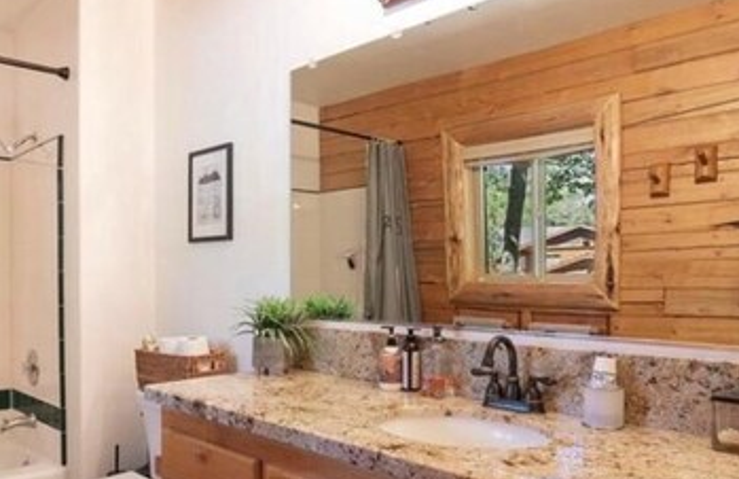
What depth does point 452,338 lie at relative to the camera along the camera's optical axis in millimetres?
1723

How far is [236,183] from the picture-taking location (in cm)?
241

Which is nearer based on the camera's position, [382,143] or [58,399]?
[382,143]

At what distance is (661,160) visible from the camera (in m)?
1.39

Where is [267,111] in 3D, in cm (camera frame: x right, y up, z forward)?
(-38, 48, 231)

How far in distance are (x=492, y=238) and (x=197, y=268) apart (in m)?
1.42

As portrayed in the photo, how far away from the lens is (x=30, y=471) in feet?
8.62

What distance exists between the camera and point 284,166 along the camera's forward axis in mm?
2226

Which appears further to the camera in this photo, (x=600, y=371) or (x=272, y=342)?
(x=272, y=342)

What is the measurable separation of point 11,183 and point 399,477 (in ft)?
9.81

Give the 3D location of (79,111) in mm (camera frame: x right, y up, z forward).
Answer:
(-1270, 557, 2653)

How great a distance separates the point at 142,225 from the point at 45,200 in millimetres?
510

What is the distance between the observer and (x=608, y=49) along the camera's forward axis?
4.87 feet

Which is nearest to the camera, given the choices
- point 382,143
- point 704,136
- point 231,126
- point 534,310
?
point 704,136

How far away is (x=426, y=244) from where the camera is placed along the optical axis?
181cm

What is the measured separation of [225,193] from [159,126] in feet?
2.18

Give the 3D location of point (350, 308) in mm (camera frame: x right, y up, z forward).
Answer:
(-67, -226, 2021)

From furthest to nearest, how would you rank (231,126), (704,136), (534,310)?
(231,126)
(534,310)
(704,136)

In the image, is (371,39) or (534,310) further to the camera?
(371,39)

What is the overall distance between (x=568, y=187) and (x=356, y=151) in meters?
0.73

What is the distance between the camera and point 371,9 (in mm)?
1987

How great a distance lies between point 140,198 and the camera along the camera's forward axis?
2844mm

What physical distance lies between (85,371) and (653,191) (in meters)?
2.31
